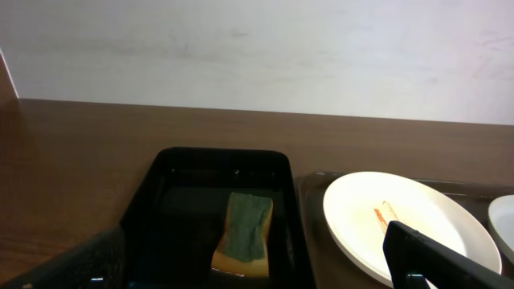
> For the fingers to point straight at the brown tray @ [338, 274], how much horizontal and vertical travel is needed?
0.085 m to the right and 0.169 m down
> Distance from the jaw tips to the brown tray along the approach axis?
0.114 m
